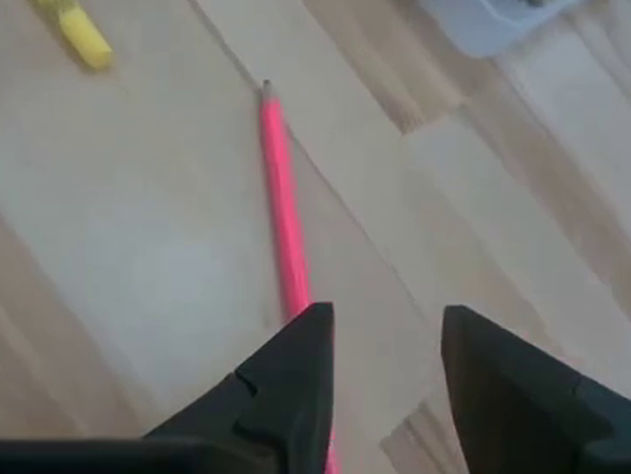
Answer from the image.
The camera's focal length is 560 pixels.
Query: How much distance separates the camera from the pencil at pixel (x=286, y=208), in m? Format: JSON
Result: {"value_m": 0.190}
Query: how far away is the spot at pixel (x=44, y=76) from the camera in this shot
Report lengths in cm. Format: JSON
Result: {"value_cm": 17.6}
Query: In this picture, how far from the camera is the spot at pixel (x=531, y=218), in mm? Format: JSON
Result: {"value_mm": 239}
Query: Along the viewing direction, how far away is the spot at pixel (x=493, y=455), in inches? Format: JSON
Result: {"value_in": 3.2}
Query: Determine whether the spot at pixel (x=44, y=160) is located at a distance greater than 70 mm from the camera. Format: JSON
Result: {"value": true}
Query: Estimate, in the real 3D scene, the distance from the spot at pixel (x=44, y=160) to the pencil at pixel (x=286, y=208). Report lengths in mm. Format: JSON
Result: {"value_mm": 75}
